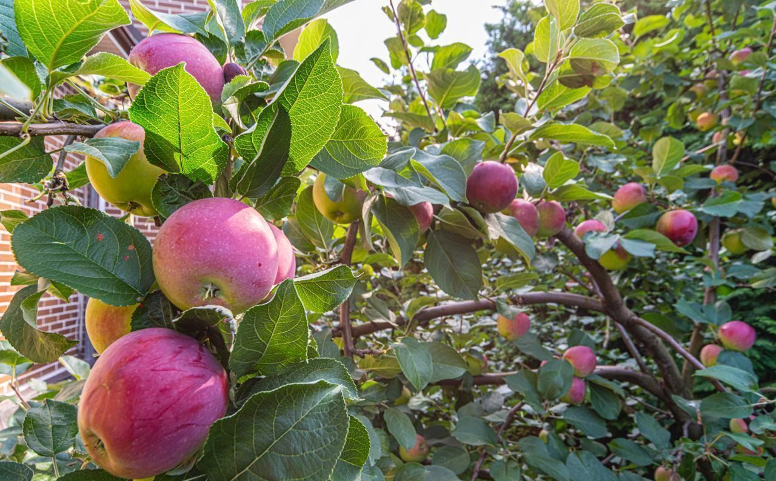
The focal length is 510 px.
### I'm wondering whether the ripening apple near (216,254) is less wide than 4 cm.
no

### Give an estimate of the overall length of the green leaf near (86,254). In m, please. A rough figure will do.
0.08 m end to end.

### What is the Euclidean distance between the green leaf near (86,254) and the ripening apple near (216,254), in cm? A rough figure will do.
That's roughly 8 cm.

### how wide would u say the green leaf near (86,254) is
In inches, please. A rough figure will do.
Around 2 in across.

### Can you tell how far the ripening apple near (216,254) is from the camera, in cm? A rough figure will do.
Roughly 27 cm.

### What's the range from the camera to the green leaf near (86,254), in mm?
286 mm, roughly.

